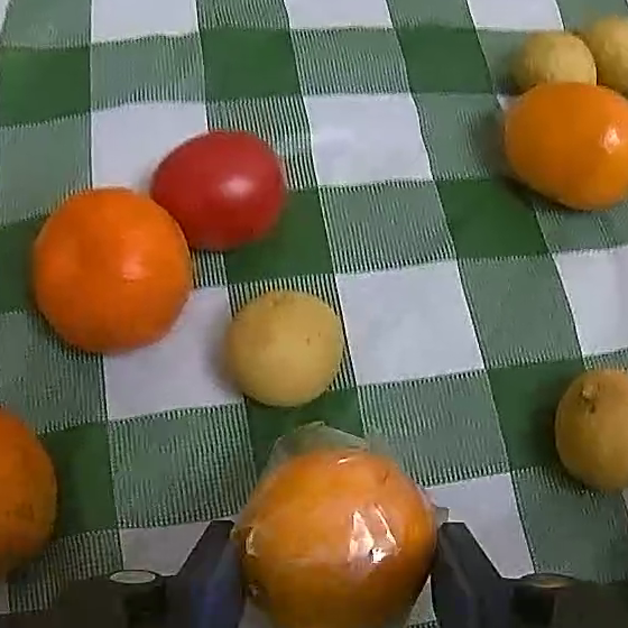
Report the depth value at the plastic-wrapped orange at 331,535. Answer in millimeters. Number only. 138
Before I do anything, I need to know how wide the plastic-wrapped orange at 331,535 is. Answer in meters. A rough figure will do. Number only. 0.03
